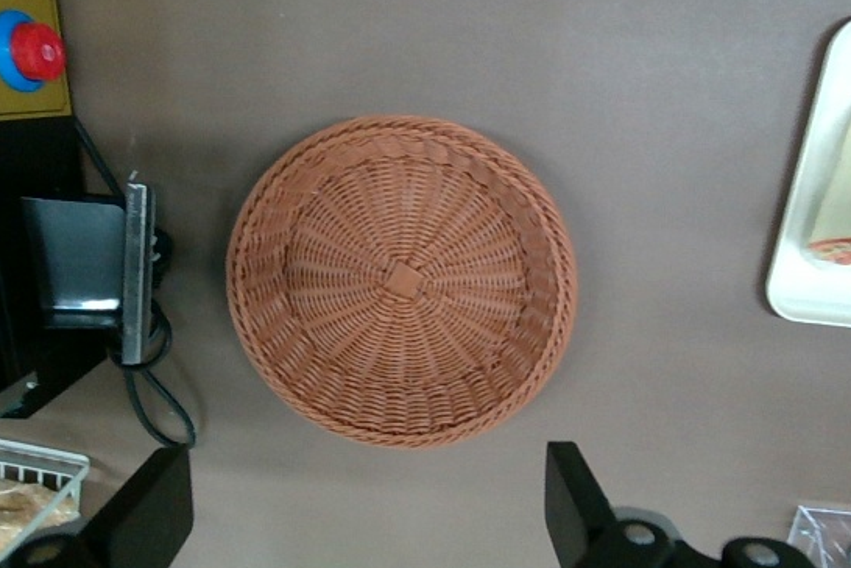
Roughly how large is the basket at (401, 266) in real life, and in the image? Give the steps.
True size ≈ 28.9 cm
Edges: (228, 281), (575, 281)
Size in pixels = 575 - 228 = 347 px
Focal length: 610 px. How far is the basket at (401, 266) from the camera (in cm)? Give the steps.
Depth = focal length · true size / size in pixels = 610 · 28.9 / 347 = 50.8 cm
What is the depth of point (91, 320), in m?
0.508
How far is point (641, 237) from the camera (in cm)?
54.5
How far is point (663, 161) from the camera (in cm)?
52.5
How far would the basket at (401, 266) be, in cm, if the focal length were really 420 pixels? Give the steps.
Depth = focal length · true size / size in pixels = 420 · 28.9 / 347 = 35.0 cm
